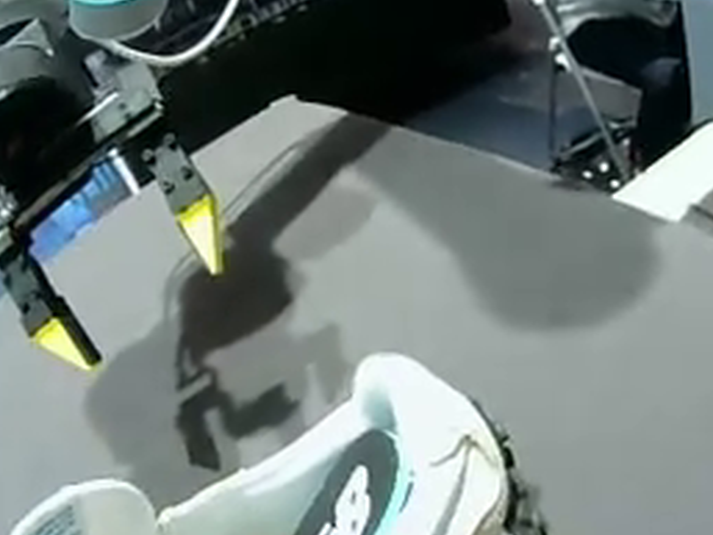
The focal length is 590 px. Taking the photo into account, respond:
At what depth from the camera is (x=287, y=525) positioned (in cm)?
23.6

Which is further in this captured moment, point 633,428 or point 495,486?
point 633,428

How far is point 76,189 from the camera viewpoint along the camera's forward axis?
0.31m

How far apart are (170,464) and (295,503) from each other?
7.60 inches

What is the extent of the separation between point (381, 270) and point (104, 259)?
0.46m

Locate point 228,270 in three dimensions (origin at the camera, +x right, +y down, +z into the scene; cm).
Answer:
(-12.7, 0.1, 57.4)

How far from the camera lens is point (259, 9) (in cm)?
235.5

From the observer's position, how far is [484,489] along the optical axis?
0.20m

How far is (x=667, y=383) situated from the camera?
0.28 m

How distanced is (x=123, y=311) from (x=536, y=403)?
1.511 feet

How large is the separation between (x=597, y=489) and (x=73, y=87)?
1.087 ft

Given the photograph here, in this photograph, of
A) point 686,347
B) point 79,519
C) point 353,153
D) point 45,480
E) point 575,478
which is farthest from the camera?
point 353,153

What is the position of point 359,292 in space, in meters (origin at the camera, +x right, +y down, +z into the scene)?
(0.002, 0.019, 0.460)

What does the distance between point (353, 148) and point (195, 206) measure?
418 millimetres

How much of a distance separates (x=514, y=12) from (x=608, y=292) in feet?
10.82

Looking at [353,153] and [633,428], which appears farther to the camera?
[353,153]

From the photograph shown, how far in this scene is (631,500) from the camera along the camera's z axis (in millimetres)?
241

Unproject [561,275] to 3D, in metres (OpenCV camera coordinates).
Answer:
(0.140, 0.004, 0.386)

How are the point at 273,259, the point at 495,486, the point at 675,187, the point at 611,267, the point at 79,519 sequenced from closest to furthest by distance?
the point at 79,519
the point at 495,486
the point at 611,267
the point at 273,259
the point at 675,187

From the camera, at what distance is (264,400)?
403 mm

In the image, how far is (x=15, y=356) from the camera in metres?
0.65

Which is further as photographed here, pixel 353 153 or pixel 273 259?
pixel 353 153

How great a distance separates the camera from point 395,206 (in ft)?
1.79
